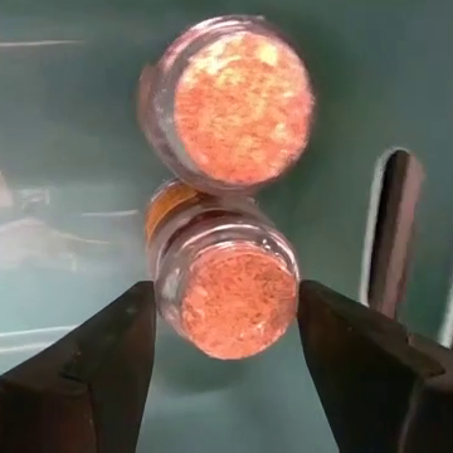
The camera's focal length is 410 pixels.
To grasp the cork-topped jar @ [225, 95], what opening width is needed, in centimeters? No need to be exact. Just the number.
3
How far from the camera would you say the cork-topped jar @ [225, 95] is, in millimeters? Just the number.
82
